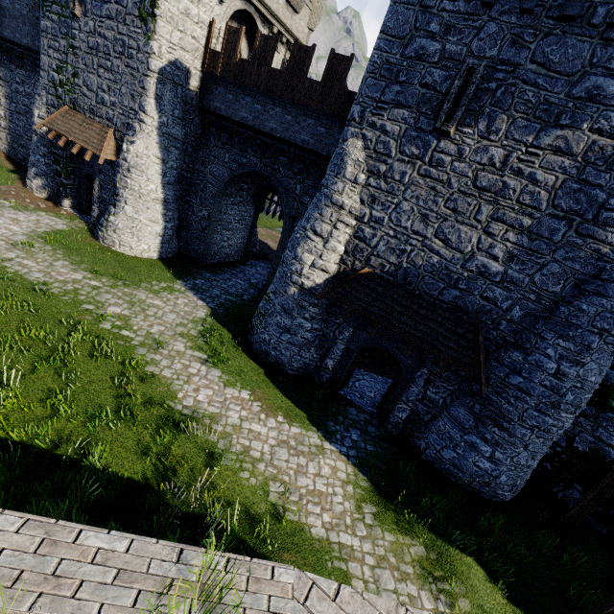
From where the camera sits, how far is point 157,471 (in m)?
7.66

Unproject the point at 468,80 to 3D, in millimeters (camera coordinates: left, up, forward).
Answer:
(-4632, 6501, 8797)

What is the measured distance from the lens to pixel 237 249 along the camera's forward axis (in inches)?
864

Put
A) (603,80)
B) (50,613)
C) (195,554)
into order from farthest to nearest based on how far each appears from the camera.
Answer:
(603,80)
(195,554)
(50,613)

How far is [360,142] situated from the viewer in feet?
34.5

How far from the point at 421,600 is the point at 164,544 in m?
7.85

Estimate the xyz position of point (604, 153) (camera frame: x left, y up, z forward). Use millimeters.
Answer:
(-7622, 3940, 7855)

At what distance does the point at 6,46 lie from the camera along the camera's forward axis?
20.1 m

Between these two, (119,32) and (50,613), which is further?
(119,32)

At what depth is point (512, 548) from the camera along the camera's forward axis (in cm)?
872

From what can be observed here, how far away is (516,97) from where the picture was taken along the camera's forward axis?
842 centimetres

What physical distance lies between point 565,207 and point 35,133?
27407 mm

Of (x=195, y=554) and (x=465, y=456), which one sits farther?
(x=465, y=456)

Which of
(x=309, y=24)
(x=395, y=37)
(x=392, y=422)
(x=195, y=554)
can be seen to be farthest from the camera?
(x=309, y=24)

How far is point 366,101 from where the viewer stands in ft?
33.4

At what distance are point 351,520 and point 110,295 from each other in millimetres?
12571

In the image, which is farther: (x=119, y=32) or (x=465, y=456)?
(x=119, y=32)

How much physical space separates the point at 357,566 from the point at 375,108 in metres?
13.0

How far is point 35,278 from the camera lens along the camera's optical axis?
12.5 metres

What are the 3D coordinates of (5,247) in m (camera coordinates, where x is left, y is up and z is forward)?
(13.43, 2.67, 13.66)

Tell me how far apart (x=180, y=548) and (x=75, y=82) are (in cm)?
2326

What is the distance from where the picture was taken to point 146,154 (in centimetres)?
1553

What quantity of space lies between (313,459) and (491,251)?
8449 mm
